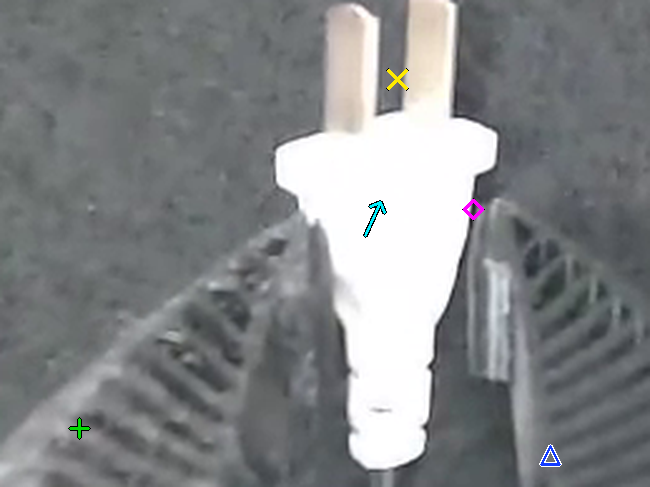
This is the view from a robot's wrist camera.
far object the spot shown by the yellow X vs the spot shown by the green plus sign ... The spot shown by the yellow X
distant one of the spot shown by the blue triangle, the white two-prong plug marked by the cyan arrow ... The white two-prong plug marked by the cyan arrow
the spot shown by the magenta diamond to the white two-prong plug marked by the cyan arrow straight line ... 16 millimetres
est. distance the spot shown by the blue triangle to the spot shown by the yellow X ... 51 millimetres
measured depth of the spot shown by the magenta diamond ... 129 millimetres
